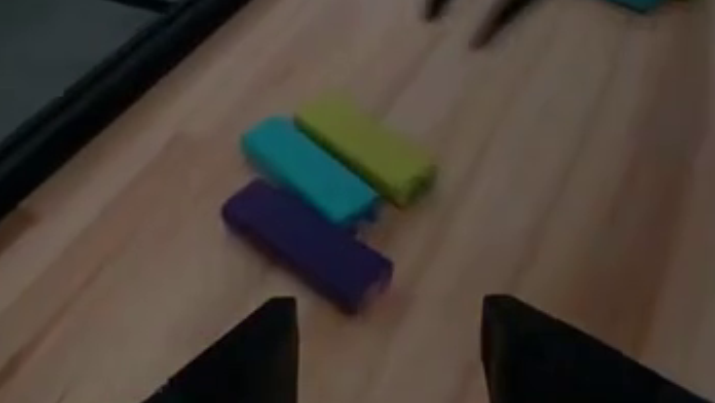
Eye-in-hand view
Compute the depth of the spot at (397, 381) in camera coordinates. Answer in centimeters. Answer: The camera is 23.8 centimeters from the spot at (397, 381).
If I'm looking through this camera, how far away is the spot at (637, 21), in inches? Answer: The depth is 15.3 inches.
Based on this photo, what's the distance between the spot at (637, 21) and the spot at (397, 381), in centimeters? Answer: I get 27.0 centimeters.
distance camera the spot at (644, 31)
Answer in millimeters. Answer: Its depth is about 381 millimeters.
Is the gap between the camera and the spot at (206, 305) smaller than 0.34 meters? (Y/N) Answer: Y
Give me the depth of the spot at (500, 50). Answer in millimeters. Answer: Maybe 376 millimeters.
